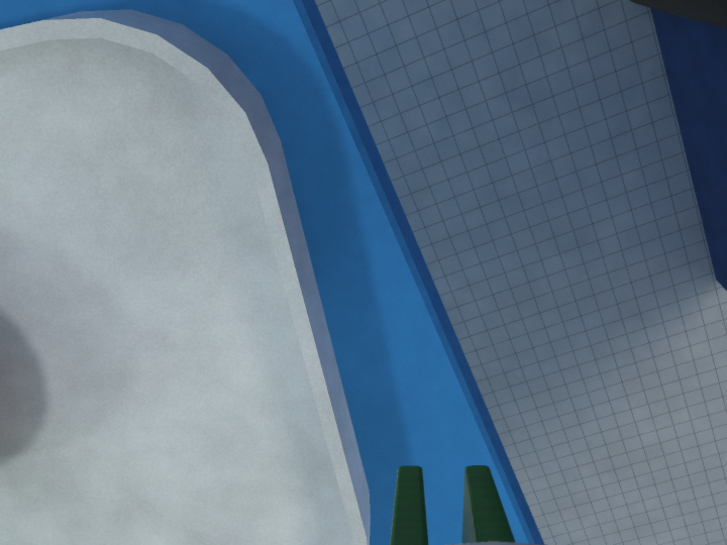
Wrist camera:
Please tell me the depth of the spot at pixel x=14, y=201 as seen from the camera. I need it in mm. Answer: 223
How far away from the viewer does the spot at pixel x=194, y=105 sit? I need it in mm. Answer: 208
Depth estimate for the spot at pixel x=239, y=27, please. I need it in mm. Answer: 201
